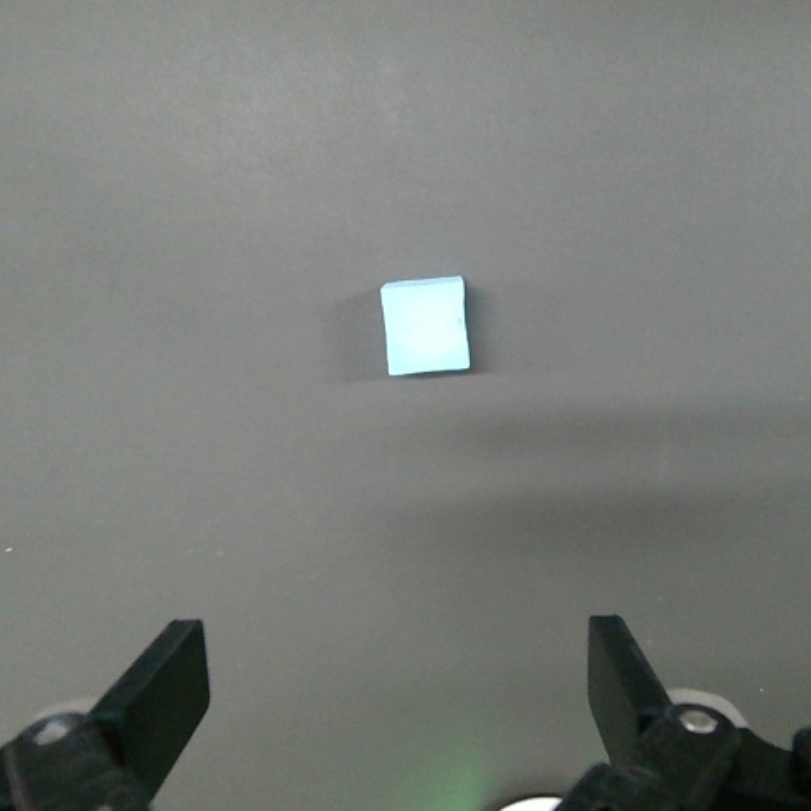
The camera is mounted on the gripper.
Input: how wide the small light sky-blue foam cube at pixel column 423, row 308 is?
Output: 2.2 in
Input: Estimate depth: the small light sky-blue foam cube at pixel column 423, row 308.
Output: 17.9 in
